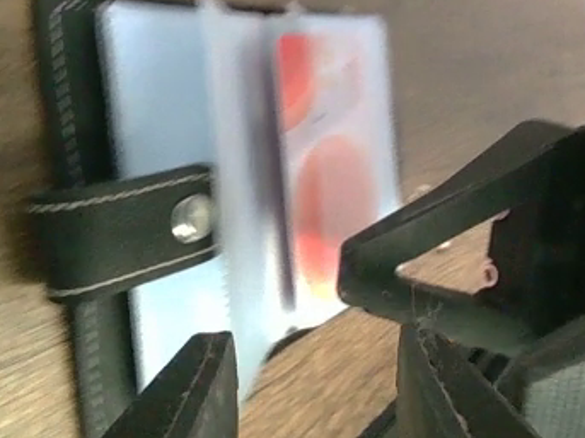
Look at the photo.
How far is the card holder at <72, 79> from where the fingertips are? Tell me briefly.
8.4 centimetres from the fingertips.
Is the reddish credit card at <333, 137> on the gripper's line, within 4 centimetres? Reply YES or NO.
YES
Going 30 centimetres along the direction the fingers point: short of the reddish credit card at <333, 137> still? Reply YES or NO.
NO
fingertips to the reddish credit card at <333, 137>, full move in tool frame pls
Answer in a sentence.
It's 0.6 centimetres to the right, 2.1 centimetres down and 12.1 centimetres forward in the gripper's frame.
